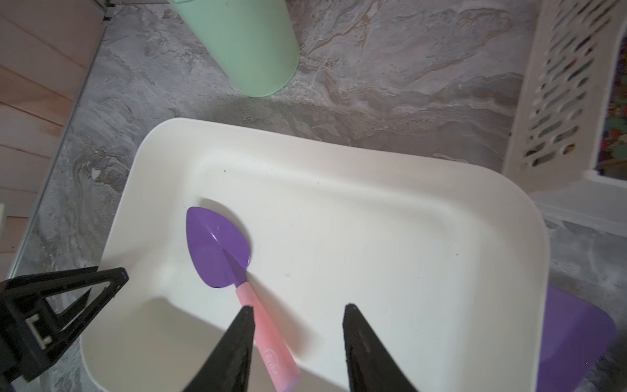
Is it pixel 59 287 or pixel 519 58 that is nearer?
pixel 59 287

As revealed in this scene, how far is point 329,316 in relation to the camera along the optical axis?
0.771 ft

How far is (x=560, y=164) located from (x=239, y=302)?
1.034 feet

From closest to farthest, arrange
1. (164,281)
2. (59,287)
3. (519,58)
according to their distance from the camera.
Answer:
1. (59,287)
2. (519,58)
3. (164,281)

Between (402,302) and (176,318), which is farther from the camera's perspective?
(176,318)

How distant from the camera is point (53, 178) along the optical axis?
0.398 meters

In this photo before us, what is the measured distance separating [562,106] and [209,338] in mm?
395

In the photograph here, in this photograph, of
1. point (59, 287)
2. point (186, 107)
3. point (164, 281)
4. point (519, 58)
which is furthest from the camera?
point (186, 107)

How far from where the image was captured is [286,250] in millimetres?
258

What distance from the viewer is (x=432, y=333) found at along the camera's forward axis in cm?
20.9

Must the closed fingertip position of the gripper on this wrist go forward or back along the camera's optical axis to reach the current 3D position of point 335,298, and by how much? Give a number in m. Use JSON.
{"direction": "forward", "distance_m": 0.140}

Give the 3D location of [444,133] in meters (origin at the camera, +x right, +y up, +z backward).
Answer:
(0.154, 0.062, -0.241)

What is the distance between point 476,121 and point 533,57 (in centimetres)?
7.9

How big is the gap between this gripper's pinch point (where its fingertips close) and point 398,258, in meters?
0.162

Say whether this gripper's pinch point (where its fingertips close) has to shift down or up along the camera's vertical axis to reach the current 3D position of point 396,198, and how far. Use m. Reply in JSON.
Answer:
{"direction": "up", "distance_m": 0.046}

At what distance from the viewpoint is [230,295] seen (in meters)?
0.266

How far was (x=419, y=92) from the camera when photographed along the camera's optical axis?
256 mm

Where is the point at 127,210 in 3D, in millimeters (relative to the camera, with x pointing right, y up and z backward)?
(-196, -17, -243)

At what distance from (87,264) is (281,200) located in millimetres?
330

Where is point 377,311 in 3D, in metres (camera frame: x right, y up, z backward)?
(0.074, -0.112, -0.223)

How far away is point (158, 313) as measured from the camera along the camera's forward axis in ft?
0.912

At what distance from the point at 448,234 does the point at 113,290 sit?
1.137ft

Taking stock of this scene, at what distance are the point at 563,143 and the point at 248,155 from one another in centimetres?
28.8

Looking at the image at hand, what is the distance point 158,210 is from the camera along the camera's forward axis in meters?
0.275

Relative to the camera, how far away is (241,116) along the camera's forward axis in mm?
311

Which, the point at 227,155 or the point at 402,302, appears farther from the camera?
the point at 227,155

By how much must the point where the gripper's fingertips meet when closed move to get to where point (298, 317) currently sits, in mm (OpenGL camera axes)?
(-7, -76, -147)
